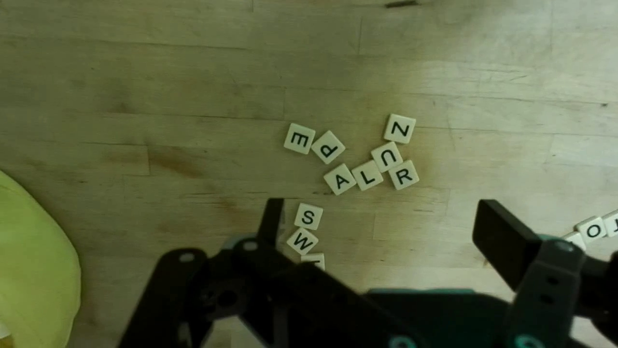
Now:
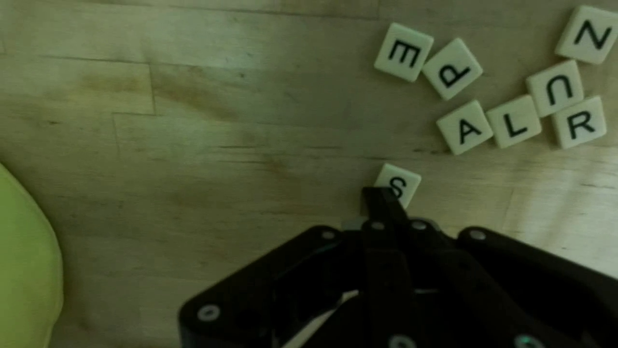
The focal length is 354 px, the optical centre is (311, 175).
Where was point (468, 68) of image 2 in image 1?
[336, 147]
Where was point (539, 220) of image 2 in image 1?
[393, 232]
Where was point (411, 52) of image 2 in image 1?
[303, 138]
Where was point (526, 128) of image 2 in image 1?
[374, 179]
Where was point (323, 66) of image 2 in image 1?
[254, 145]
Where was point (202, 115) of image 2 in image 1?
[180, 175]
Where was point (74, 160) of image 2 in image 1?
[94, 205]
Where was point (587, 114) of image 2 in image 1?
[406, 170]
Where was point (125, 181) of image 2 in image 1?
[128, 218]
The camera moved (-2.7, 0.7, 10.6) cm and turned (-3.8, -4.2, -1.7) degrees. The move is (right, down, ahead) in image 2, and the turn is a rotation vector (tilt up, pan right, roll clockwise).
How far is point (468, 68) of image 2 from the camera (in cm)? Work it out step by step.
Match in image 1: (336, 147)
Lens distortion: small
Corrected for the turn = (336, 147) rotated by (3.8, 4.2, 1.7) degrees = (364, 124)
Disparity in x = 364 − 468 = -104 px
Pixels from centre = 364 − 311 = 53 px
Depth = (focal length × move right − pixels from centre × move ahead) / disparity = (354 × (-2.7) − 53 × 10.6) / (-104) = (-955.8 − 561.8) / (-104) = -1517.6 / (-104) = 14.6 cm
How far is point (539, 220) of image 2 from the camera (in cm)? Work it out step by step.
Match in image 1: (393, 232)
Lens distortion: small
Corrected for the turn = (393, 232) rotated by (3.8, 4.2, 1.7) degrees = (419, 212)
Disparity in x = 419 − 539 = -120 px
Pixels from centre = 419 − 311 = 108 px
Depth = (focal length × move right − pixels from centre × move ahead) / disparity = (354 × (-2.7) − 108 × 10.6) / (-120) = (-955.8 − 1144.8) / (-120) = -2100.6 / (-120) = 17.5 cm
